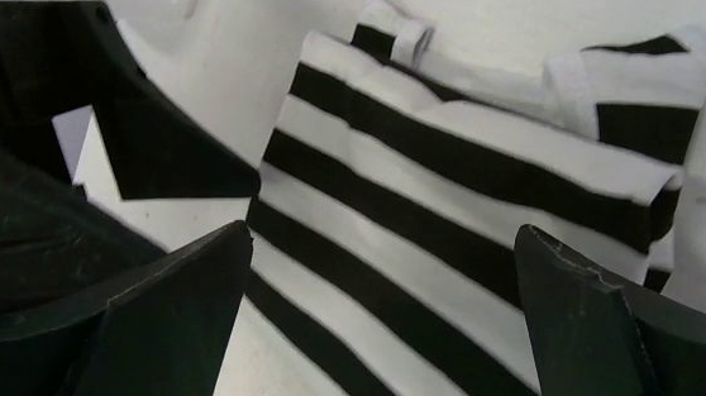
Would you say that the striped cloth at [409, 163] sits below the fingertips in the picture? no
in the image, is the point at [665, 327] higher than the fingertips no
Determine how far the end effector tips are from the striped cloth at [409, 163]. 7.5 centimetres
